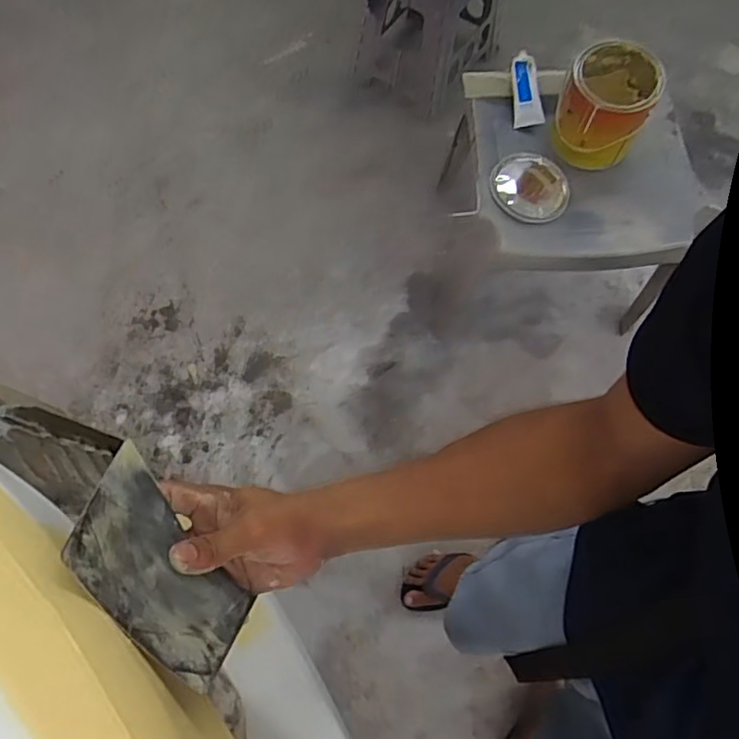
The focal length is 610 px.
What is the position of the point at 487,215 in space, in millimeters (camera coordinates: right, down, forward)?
(218, -285, 1128)

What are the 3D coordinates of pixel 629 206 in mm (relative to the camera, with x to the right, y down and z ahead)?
(495, -311, 1165)

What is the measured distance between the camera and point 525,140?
120.0 centimetres

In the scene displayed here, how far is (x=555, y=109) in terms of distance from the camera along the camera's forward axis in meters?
1.20

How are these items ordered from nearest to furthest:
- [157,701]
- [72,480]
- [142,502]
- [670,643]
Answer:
1. [157,701]
2. [142,502]
3. [670,643]
4. [72,480]

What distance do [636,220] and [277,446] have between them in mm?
910

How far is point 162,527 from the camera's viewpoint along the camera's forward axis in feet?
1.29

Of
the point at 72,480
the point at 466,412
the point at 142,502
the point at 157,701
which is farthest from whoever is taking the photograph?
the point at 466,412

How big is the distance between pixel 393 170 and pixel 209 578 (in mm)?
1456

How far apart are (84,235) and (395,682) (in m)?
1.33

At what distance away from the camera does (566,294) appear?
159.2cm

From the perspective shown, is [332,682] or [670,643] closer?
[670,643]

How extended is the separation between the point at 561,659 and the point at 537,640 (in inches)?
1.22

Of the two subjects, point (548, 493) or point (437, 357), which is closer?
point (548, 493)

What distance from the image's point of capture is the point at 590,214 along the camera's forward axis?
3.803 feet

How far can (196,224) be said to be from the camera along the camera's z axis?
5.316 feet

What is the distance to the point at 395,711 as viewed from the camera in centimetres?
132.0

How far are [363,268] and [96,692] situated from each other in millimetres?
1403

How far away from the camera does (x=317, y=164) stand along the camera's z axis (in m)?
1.61

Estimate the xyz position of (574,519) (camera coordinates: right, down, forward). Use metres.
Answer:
(0.159, 0.117, 0.474)

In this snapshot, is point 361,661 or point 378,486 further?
point 361,661

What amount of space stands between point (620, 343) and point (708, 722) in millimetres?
1288

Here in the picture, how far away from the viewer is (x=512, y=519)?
476 millimetres
